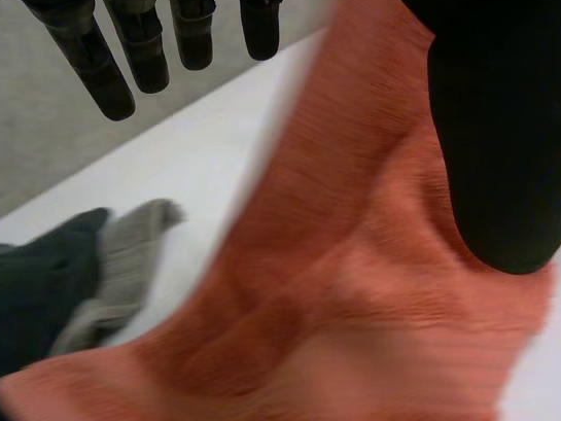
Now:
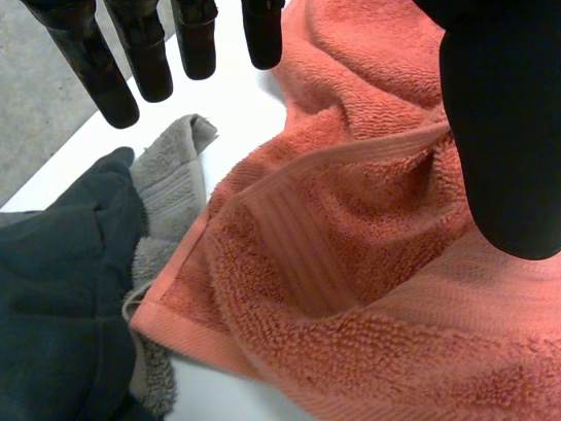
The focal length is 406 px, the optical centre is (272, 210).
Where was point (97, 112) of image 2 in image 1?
[93, 164]
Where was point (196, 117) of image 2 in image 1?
[168, 202]
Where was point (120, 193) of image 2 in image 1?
[84, 254]
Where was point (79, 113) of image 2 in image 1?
[77, 161]
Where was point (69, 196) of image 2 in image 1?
[40, 244]
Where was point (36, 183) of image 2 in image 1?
[18, 217]
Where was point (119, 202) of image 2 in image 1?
[79, 263]
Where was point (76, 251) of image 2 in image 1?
[25, 305]
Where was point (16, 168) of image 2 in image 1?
[5, 198]
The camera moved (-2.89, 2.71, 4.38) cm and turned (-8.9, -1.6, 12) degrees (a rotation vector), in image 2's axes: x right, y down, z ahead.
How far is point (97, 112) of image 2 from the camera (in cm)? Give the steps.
In image 1: (93, 164)
Lens distortion: small
Corrected for the turn = (93, 164) rotated by (8.9, 1.6, -12) degrees = (90, 138)
Shift in y = 138 - 112 = 26 px
Pixels from centre = 138 - 210 = -72 px
Depth = (focal length × move down - pixels from centre × move ahead) / shift = (406 × 2.71 - (-72) × 4.38) / 26 = (1100.26 - (-315.36)) / 26 = 1415.62 / 26 = 54.4 cm
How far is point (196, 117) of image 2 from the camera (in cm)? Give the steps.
In image 1: (168, 202)
Lens distortion: small
Corrected for the turn = (168, 202) rotated by (8.9, 1.6, -12) degrees = (173, 160)
Shift in y = 160 - 117 = 43 px
Pixels from centre = 160 - 210 = -50 px
Depth = (focal length × move down - pixels from centre × move ahead) / shift = (406 × 2.71 - (-50) × 4.38) / 43 = (1100.26 - (-219)) / 43 = 1319.26 / 43 = 30.7 cm
